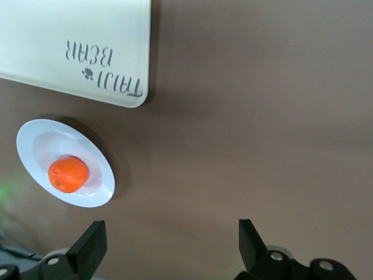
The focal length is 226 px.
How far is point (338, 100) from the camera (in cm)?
29.0
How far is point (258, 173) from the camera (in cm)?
38.0
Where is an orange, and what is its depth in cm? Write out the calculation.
Position in the image: (67, 174)
Endpoints: (54, 187), (81, 161)
Size in pixels = √((81 - 54)² + (187 - 161)²) = 37 px
Physical size ≈ 7.1 cm
Distance = focal length × physical size / size in pixels = 226 × 7.1 / 37 = 43.4 cm
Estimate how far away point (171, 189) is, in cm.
45.5
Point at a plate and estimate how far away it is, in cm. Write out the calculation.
Position in the image: (34, 135)
Endpoints: (21, 127), (109, 199)
Size in pixels = √((109 - 21)² + (199 - 127)²) = 114 px
Physical size ≈ 21.6 cm
Distance = focal length × physical size / size in pixels = 226 × 21.6 / 114 = 42.8 cm
